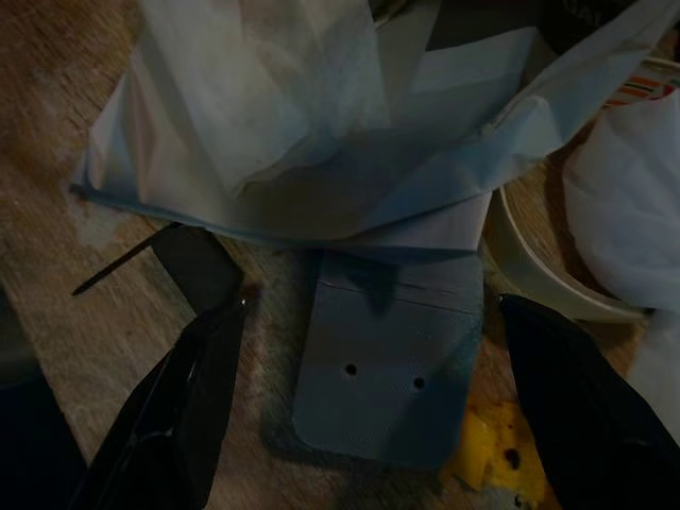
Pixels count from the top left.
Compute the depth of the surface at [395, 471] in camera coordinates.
12.6 cm.
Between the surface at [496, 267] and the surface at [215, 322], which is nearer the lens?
The surface at [215, 322].
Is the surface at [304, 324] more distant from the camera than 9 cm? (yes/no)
Yes.
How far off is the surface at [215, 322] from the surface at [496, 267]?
9.0 cm.
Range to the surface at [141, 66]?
15.5 cm.
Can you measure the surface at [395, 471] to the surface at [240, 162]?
10.5 cm.
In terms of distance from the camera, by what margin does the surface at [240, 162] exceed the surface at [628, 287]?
2.1 cm.
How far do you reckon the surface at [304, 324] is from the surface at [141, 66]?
11.0 cm.
